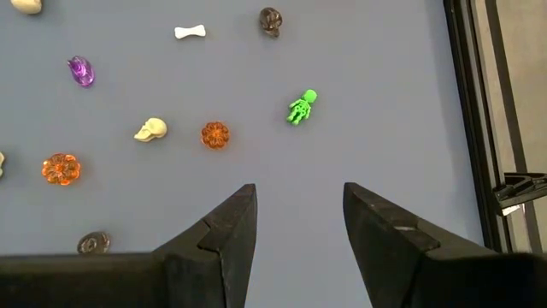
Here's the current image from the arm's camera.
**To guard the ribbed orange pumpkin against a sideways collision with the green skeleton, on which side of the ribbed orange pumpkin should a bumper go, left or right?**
right

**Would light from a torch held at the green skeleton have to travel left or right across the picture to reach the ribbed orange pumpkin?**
left

